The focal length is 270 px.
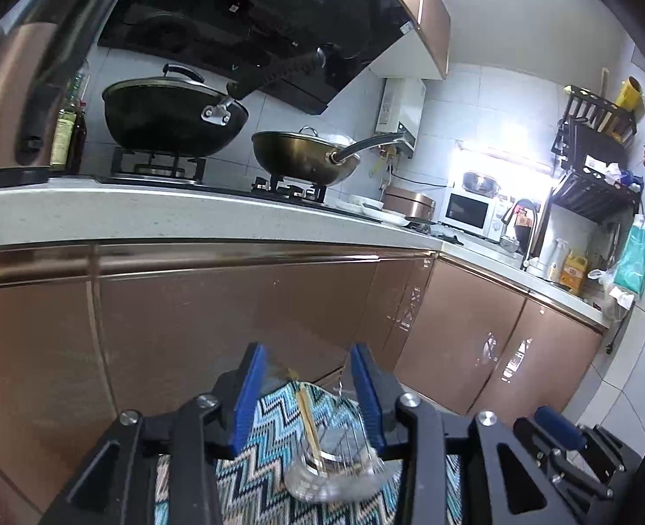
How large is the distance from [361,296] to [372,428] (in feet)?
1.826

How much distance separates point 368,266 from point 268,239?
0.311 meters

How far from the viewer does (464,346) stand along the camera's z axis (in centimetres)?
102.0

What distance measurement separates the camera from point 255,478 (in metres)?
0.271

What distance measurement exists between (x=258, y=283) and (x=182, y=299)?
4.36 inches

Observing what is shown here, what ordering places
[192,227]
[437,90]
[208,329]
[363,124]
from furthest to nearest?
[437,90] → [363,124] → [208,329] → [192,227]

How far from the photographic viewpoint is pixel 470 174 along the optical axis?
4.698ft

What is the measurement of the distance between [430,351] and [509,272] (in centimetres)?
50.7

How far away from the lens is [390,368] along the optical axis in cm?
115.7

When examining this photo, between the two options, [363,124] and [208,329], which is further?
[363,124]

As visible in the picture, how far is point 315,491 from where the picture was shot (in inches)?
9.52

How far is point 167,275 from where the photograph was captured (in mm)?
246

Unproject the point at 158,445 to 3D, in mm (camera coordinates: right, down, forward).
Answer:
(-46, 51, 52)

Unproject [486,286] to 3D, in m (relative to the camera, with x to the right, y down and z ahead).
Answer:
(0.686, 0.087, 0.966)

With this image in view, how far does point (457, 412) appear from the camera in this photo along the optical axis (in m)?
1.015

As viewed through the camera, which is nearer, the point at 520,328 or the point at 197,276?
the point at 197,276

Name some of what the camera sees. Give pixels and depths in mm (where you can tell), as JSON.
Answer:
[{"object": "clear glass jar", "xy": [334, 470]}, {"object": "zigzag-patterned cloth", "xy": [264, 505], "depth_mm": 231}]

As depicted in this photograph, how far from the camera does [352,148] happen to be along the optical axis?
589mm
